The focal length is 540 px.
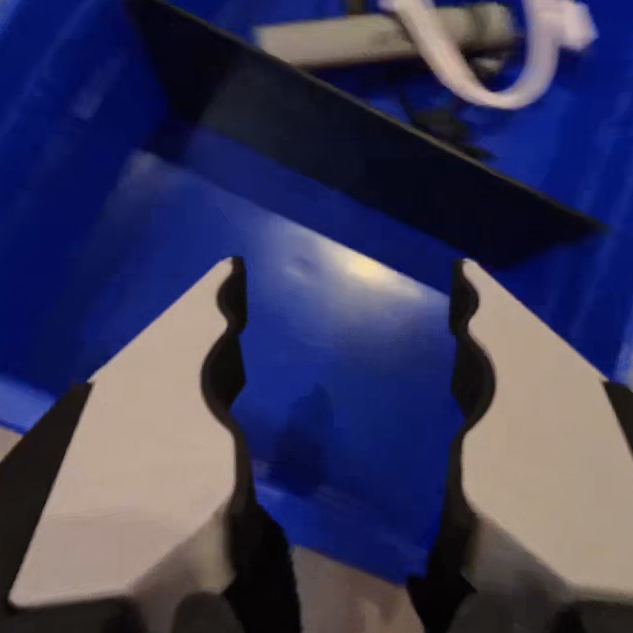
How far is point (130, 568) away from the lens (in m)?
0.07

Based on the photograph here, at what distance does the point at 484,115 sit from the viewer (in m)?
0.28

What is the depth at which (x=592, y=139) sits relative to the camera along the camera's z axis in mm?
248

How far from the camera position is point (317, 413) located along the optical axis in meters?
0.25

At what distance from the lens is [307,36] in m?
0.24

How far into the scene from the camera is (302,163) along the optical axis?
25.4 cm
